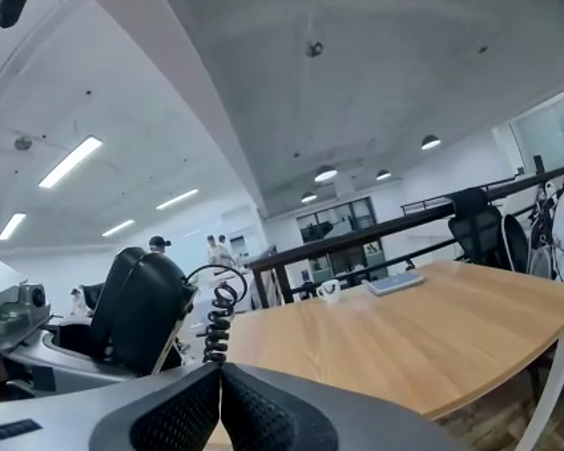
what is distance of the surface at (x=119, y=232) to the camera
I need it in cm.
The depth is 452.0 cm.
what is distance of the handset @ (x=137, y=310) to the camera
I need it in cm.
It's roughly 10.0 cm from the lens.
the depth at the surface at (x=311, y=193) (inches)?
Its depth is about 259.1 in.
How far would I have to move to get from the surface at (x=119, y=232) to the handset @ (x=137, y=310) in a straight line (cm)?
Approximately 627.6 cm.
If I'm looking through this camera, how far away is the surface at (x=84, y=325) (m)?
It's 0.116 m away.
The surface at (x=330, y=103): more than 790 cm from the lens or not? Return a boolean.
false
